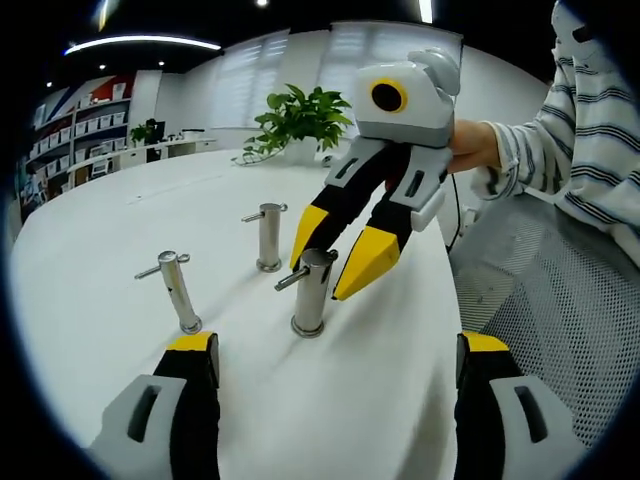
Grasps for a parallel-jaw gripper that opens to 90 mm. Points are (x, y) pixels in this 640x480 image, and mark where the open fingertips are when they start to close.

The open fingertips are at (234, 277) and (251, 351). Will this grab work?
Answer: No

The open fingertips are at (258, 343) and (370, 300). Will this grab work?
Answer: No

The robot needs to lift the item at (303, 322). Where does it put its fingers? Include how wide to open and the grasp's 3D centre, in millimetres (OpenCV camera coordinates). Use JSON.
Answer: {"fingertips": [[251, 315], [352, 286]], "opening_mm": 75, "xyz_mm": [-18, 36, 133]}

